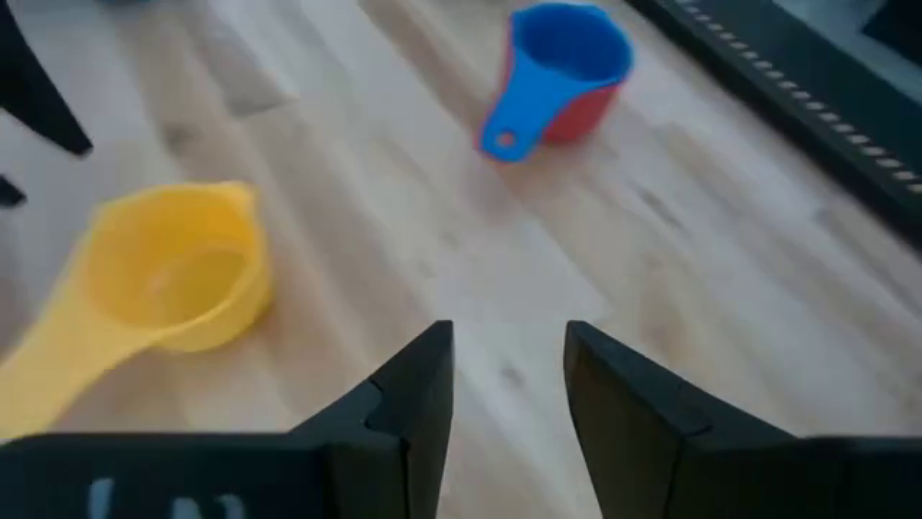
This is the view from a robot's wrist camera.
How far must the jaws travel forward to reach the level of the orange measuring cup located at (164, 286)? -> 4.9 inches
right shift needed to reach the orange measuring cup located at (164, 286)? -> No
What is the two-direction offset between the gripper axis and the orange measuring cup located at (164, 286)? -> Left 6.7 inches / down 1.5 inches
